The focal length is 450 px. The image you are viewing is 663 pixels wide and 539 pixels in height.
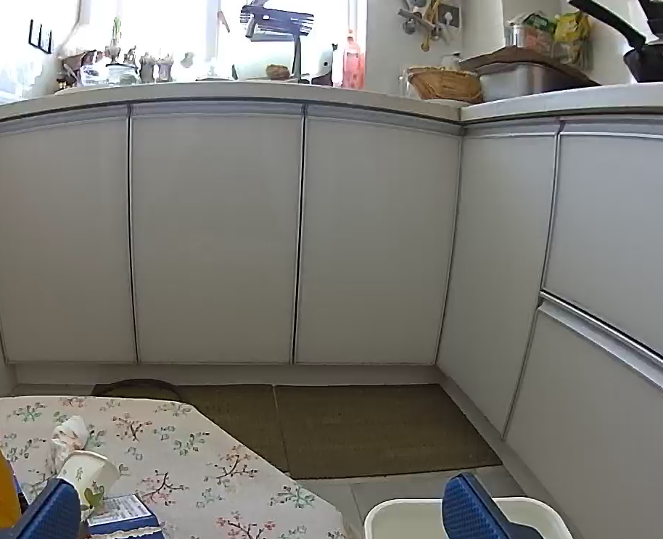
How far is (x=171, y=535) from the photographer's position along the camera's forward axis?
327 millimetres

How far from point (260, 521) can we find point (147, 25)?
1747mm

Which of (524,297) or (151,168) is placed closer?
(524,297)

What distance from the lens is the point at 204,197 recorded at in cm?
100.0

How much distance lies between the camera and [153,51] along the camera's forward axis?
56.46 inches

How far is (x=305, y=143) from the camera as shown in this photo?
1024mm

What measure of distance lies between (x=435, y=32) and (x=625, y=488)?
161.4 centimetres

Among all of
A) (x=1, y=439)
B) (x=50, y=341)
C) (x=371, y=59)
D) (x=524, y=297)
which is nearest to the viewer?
(x=1, y=439)

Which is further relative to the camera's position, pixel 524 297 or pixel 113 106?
pixel 113 106

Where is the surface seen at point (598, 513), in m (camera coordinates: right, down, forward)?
(0.441, 0.347, 0.535)

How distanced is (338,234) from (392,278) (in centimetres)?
17.9

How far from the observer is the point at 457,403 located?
1157 mm

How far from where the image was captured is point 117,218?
96.6 centimetres

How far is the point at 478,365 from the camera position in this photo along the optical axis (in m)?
0.997

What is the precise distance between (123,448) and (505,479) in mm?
788

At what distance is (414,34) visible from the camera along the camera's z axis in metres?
1.546

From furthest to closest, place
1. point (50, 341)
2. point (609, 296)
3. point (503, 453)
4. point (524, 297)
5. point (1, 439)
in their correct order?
1. point (50, 341)
2. point (503, 453)
3. point (524, 297)
4. point (609, 296)
5. point (1, 439)

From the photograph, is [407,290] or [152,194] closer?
[152,194]

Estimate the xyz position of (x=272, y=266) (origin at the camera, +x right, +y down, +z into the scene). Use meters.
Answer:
(-0.141, -0.008, 1.069)

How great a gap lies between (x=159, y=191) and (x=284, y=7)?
1028mm

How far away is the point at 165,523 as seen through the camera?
0.339 metres

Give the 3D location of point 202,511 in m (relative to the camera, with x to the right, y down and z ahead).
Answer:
(-0.119, 0.226, 0.365)

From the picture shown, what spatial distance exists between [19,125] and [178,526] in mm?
1008
